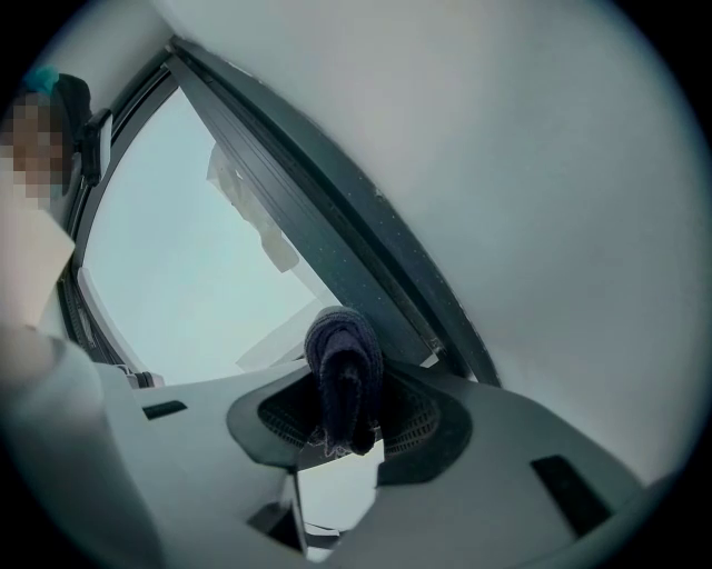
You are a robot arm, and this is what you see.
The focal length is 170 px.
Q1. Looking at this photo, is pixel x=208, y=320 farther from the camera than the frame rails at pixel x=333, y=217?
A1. Yep.

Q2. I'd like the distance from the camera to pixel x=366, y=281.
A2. About 0.115 meters.

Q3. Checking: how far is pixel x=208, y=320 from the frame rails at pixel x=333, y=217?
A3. About 0.399 meters.

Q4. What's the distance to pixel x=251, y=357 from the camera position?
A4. About 0.341 meters.

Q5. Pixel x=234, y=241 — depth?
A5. About 0.276 meters.

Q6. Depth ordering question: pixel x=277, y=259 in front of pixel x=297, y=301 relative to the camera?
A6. Yep.

